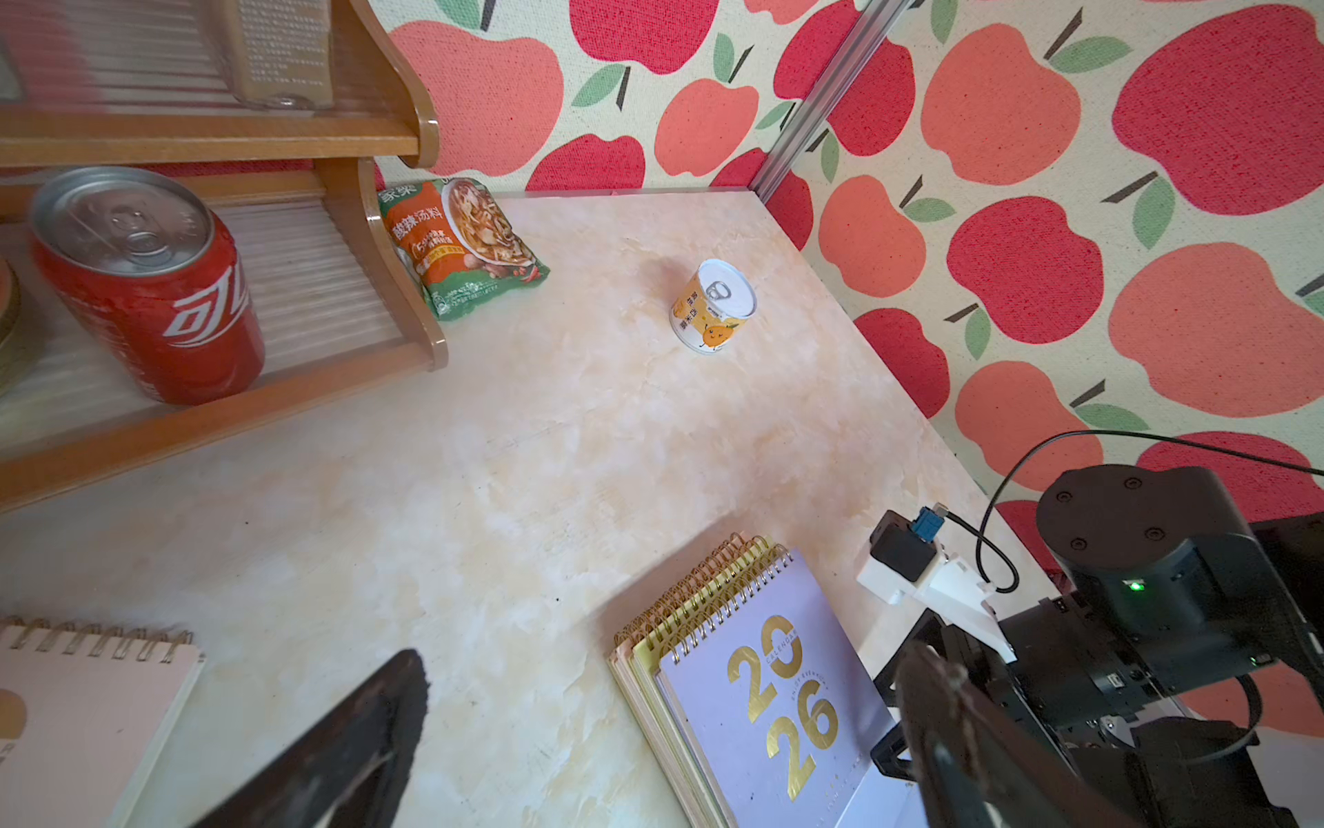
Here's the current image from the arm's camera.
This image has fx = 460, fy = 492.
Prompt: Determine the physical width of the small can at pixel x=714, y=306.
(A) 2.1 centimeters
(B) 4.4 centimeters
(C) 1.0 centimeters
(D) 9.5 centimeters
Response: D

